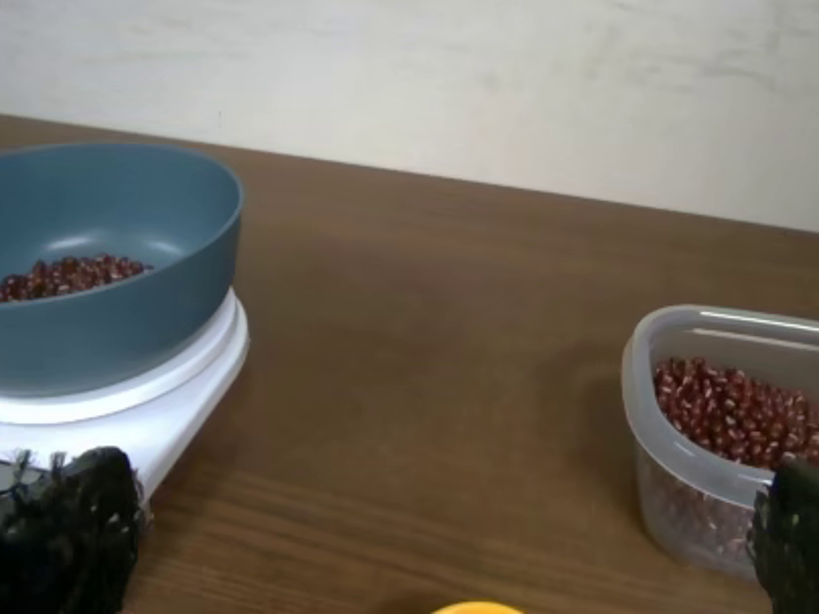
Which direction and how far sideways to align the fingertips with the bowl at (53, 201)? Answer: 23.2 centimetres left.
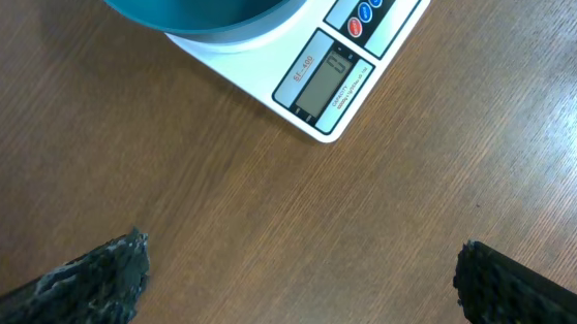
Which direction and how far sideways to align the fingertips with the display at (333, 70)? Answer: 2.1 centimetres right.
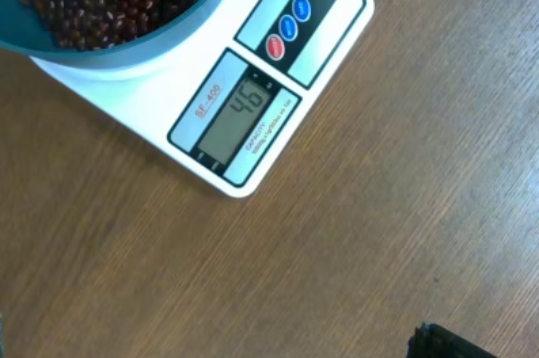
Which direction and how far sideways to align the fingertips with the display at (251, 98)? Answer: 2.5 centimetres right.
